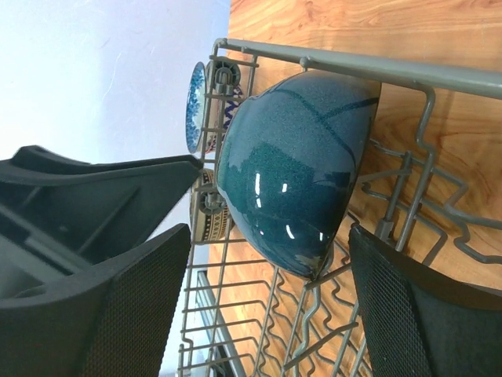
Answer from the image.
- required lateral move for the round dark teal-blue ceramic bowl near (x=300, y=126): right
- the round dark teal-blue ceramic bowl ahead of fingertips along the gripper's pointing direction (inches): 1.4
